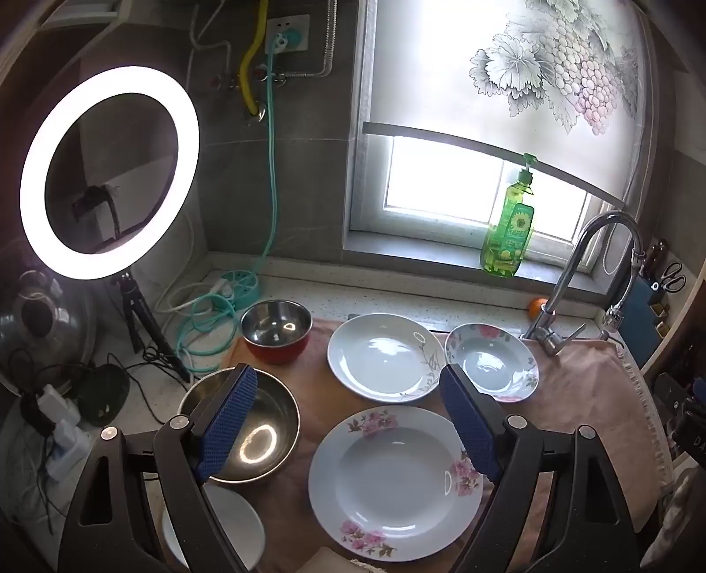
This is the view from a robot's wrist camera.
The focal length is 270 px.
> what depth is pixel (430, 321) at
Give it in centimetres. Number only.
55.5
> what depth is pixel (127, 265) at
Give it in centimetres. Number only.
27.7
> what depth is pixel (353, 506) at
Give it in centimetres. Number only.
23.0
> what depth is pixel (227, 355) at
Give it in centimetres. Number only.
38.8
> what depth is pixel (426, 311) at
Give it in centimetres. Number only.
58.0
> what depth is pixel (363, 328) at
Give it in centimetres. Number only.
45.5
